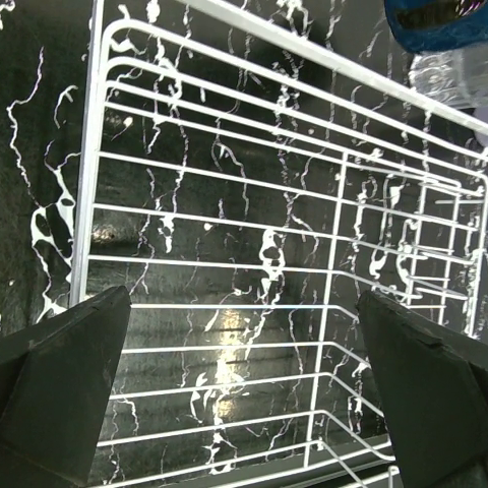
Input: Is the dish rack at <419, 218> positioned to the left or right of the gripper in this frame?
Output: right
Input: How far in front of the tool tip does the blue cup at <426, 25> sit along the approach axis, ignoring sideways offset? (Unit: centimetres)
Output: 20.1
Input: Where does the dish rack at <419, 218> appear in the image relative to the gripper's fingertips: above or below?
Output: above
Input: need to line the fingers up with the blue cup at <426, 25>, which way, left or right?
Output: right
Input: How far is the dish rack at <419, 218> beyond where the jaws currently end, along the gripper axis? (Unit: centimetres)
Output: 15.2
